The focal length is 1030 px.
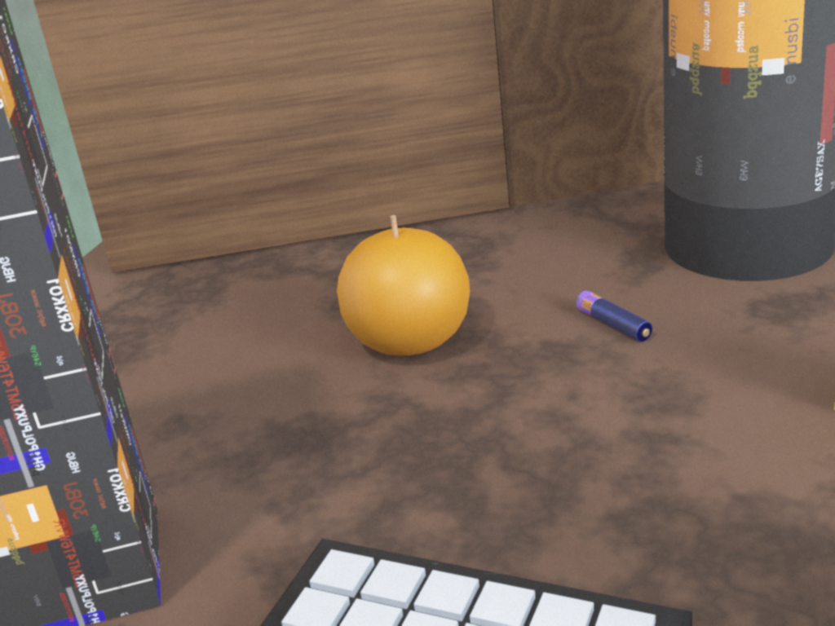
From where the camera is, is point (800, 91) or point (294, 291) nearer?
point (800, 91)

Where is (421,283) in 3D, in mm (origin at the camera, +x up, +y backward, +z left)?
(13, -466, -2)

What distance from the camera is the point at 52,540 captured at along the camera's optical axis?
34.3 cm

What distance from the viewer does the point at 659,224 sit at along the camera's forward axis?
0.60 m

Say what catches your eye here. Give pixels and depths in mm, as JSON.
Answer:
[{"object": "battery", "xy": [615, 316], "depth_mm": 492}]

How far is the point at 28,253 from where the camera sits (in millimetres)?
299

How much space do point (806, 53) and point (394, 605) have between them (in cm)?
31.3

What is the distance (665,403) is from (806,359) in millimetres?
71

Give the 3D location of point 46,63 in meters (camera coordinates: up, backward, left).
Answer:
(0.233, -0.968, 0.348)

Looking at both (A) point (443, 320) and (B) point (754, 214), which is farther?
(B) point (754, 214)

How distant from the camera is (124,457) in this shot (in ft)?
1.17

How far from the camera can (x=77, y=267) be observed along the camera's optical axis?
34.8 centimetres

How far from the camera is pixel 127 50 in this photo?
56.5 centimetres

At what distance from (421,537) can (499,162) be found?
0.991 ft

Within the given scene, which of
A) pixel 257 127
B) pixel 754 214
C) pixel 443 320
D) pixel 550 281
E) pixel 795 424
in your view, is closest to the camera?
pixel 795 424

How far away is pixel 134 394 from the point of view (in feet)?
1.63

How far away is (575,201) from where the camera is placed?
642 mm

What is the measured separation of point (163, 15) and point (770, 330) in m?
0.35
